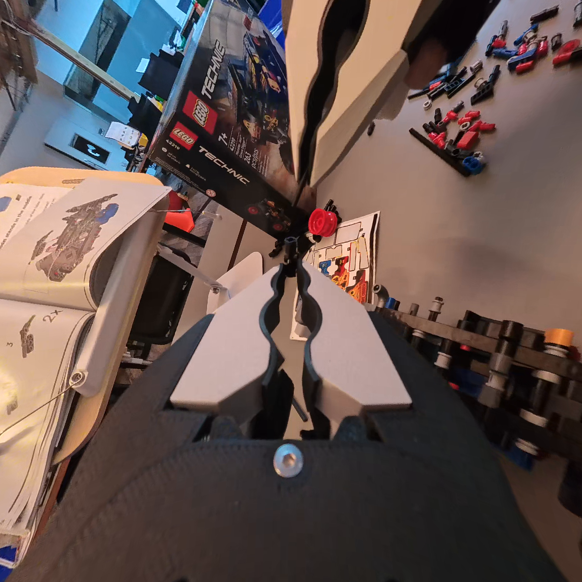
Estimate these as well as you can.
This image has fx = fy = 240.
[request] how far between the sticker sheet at (346, 264) and the red wheel hub at (322, 222)
Use centimetres. Round it.
[reply] Roughly 6 centimeters.
[request] I'd like the distance from the camera to the red wheel hub at (322, 222). Use centimetres. Round it.
[reply] Roughly 30 centimeters.
[request] Give the 3D distance separating pixel (378, 95) and pixel (405, 124). Use centimetres. Round it.
[reply] Roughly 21 centimeters.
[request] Checking: how far is the sticker sheet at (346, 264) from my camera right now, in centimetres? Round it.
[reply] Roughly 27 centimeters.
[request] Distance of the bright metal screw at (288, 460) from the lens, in centimetres? Round it.
[reply] Roughly 5 centimeters.
[request] What depth does the camera see pixel (94, 63) at, in centimetres? Round it.
[reply] Roughly 481 centimeters.
[request] Work out which of pixel (504, 154) and pixel (378, 95) is closer to the camera.
[reply] Pixel (378, 95).
